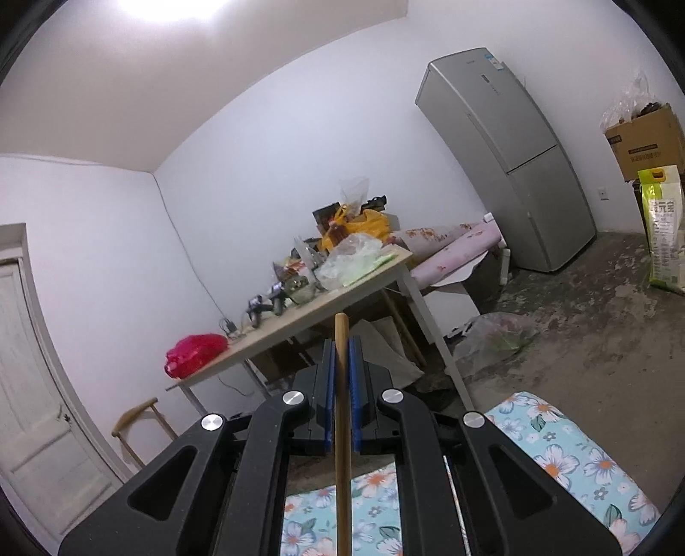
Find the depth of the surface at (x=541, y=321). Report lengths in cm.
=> 107.7 centimetres
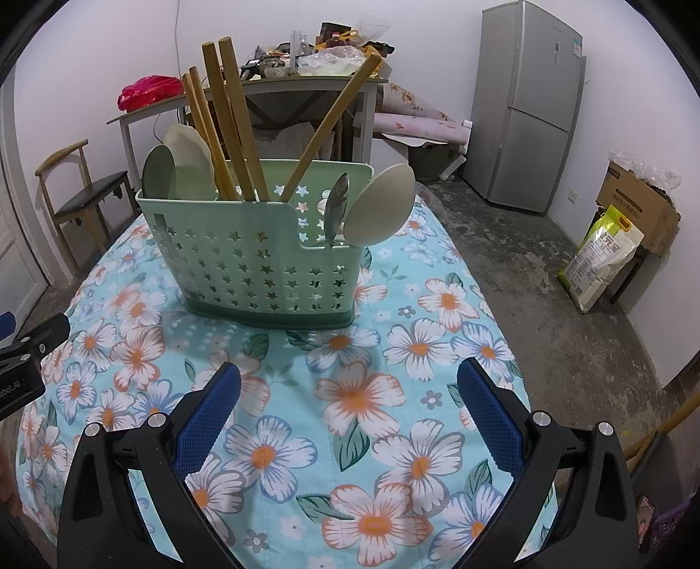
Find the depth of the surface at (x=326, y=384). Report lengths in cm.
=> 20.7 centimetres
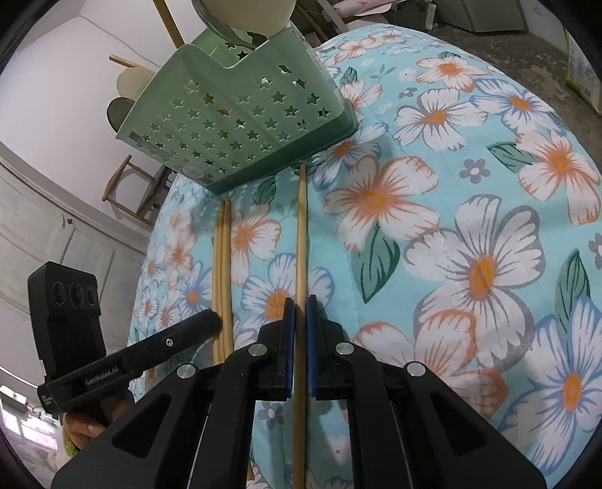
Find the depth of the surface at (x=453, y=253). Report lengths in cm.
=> 8.6 centimetres
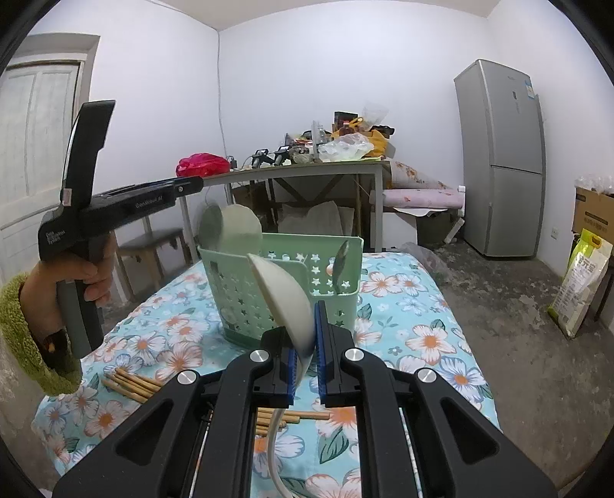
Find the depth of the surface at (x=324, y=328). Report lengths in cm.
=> 9.2 centimetres
